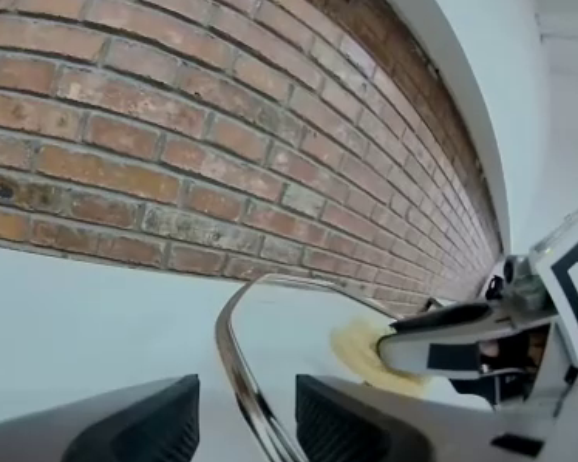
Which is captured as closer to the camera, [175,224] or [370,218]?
[175,224]

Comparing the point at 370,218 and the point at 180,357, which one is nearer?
the point at 180,357

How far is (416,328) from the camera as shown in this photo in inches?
7.43

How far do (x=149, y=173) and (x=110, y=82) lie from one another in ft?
0.508

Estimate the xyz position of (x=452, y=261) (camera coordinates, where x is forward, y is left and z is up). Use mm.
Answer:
(1252, -952, -154)

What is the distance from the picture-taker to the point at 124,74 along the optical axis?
269mm

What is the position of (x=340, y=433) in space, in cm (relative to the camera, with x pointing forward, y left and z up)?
(6.0, -2.0, -6.5)

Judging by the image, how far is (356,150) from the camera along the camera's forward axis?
22.12 inches

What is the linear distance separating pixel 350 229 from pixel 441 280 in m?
0.988

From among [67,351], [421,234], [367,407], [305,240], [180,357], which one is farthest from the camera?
[421,234]

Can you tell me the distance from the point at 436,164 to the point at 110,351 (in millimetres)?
1000

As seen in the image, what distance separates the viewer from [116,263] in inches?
13.47

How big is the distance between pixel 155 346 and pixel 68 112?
0.356m

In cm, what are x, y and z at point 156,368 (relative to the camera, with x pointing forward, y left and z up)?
(14.9, 10.5, -11.1)

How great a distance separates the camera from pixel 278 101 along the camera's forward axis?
0.418 meters

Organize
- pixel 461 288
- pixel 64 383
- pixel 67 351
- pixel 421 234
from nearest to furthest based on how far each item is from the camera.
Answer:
pixel 64 383
pixel 67 351
pixel 421 234
pixel 461 288

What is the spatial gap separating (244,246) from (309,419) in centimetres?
41.8

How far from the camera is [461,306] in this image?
19.5 centimetres

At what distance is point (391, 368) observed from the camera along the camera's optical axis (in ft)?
0.567

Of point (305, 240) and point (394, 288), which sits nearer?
point (305, 240)

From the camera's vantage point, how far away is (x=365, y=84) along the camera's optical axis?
515 mm

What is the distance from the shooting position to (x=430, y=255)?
3.375ft

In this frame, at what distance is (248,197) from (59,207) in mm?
331
